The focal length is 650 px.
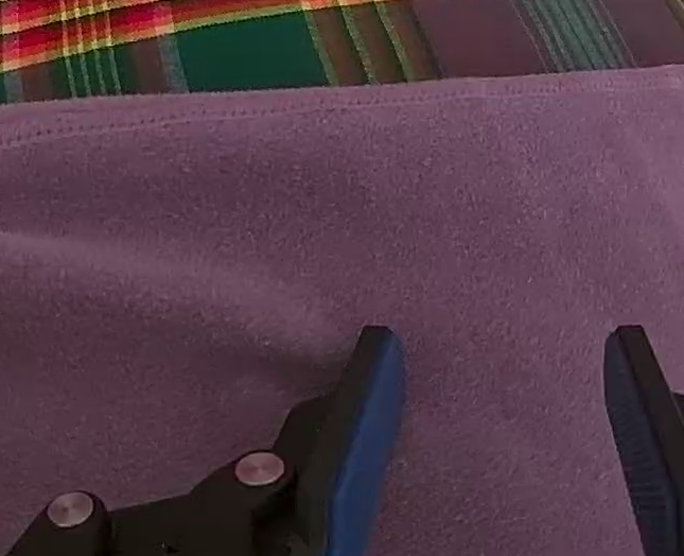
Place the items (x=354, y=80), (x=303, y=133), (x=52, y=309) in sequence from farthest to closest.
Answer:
(x=354, y=80), (x=303, y=133), (x=52, y=309)

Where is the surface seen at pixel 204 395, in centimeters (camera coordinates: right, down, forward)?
(-2.5, 2.1, 11.4)

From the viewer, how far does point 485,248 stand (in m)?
0.137

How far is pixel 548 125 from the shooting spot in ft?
0.480

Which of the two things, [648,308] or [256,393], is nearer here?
[256,393]

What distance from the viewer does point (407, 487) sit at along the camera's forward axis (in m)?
0.120

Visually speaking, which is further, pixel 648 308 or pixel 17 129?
pixel 648 308

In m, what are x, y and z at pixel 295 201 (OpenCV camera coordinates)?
(-0.009, -0.015, 0.127)

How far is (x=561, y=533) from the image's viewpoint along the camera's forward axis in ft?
0.409

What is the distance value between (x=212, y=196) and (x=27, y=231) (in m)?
0.037

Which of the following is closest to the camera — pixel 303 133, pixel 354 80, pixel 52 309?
pixel 52 309

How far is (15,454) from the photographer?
0.333 ft

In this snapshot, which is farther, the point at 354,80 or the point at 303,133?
the point at 354,80

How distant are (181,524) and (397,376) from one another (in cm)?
5.0

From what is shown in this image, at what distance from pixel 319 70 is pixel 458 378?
0.079m

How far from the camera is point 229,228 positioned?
0.401 feet

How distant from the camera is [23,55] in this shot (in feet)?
0.437

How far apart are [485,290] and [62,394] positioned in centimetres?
8.7

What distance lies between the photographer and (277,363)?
0.390 ft

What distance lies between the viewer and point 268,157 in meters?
0.126

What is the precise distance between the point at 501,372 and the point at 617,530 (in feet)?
0.149

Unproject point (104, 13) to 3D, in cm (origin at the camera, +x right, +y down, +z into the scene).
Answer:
(-6.1, -6.0, 14.1)

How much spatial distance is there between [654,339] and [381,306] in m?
0.069
